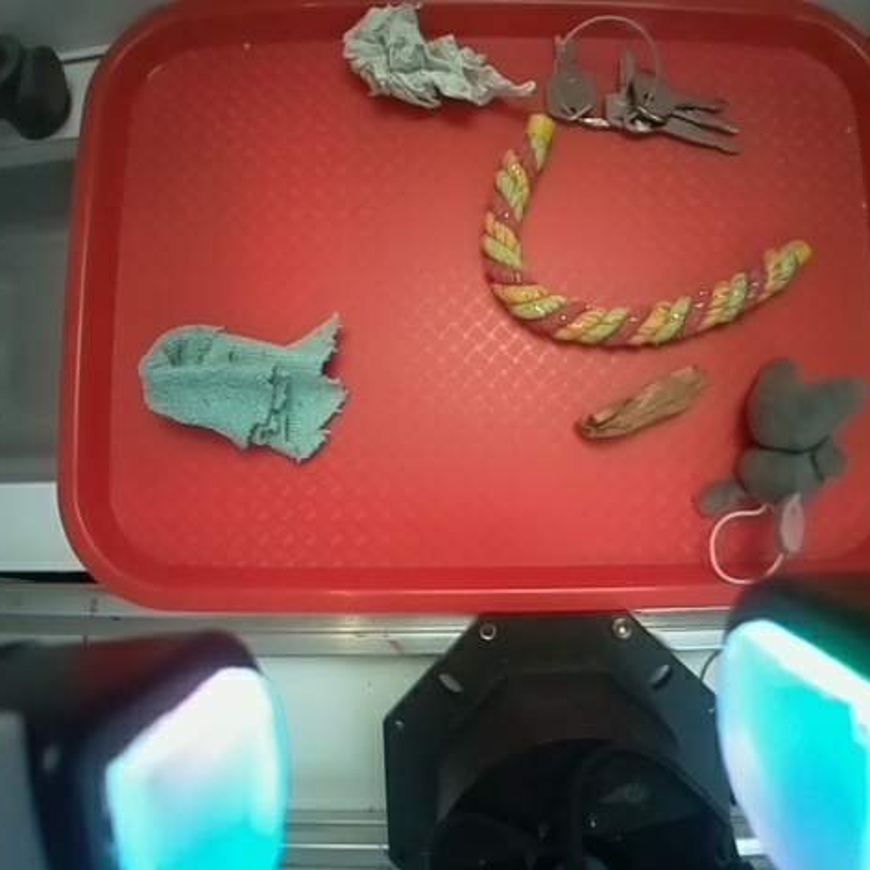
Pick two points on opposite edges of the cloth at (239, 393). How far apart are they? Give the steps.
True size ≈ 8.5 cm
Endpoints: (144, 399), (342, 387)
Size in pixels = √((342 − 144)² + (399 − 387)²) = 198 px
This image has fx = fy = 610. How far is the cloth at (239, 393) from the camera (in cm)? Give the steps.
Depth = focal length × true size ÷ size in pixels = 610 × 8.5 ÷ 198 = 26.2 cm
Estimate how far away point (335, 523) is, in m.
0.282
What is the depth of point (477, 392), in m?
0.287
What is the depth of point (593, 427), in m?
0.280
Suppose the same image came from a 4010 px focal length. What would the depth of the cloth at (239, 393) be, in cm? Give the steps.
Depth = focal length × true size ÷ size in pixels = 4010 × 8.5 ÷ 198 = 172.1 cm
